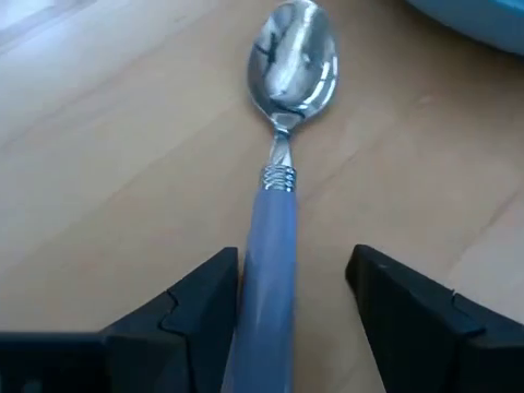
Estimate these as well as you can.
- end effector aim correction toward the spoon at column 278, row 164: 0.2 cm to the left, then 2.5 cm up
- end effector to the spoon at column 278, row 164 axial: 2.3 cm
